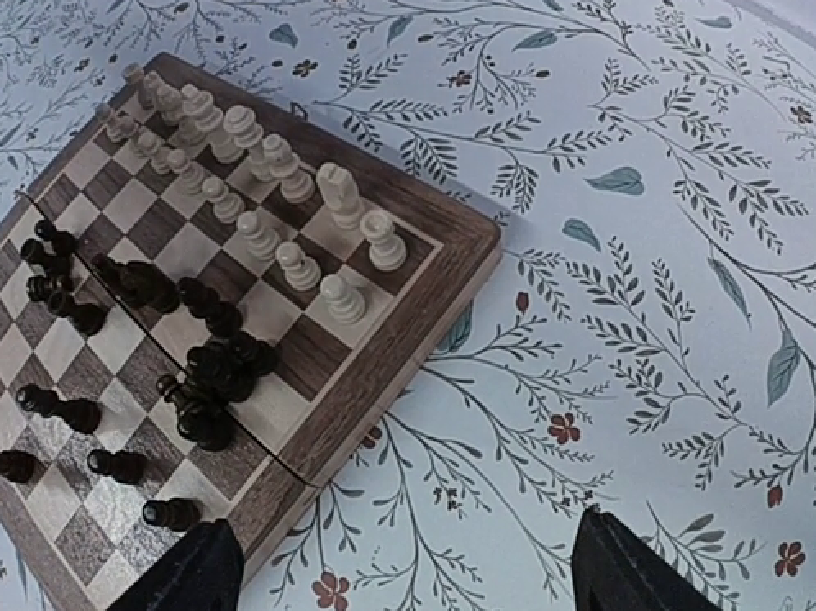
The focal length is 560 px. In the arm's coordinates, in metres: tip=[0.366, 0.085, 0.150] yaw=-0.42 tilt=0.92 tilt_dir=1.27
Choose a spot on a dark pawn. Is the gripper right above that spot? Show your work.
Dark pawn: pixel (82, 415)
Spot straight below the gripper: (457, 533)
Error right in the picture ≈ -0.175 m
Error up in the picture ≈ 0.048 m
Picture right, in the arm's axes = (cos(yaw), sin(yaw)) = (cos(-0.42), sin(-0.42)) = (0.913, -0.408)
Picture up, in the arm's axes = (-sin(yaw), cos(yaw)) = (0.408, 0.913)
Move = error right · picture right + error up · picture up = -0.175 · (0.913, -0.408) + 0.048 · (0.408, 0.913) = (-0.140, 0.115) m
Goal = tip + move = (0.366, 0.085) + (-0.140, 0.115) = (0.226, 0.200) m
Length of the move = √((-0.140)² + 0.115²) = 0.181 m
Lined up (within 0.02 m)? 0.181 ≥ 0.02, so no
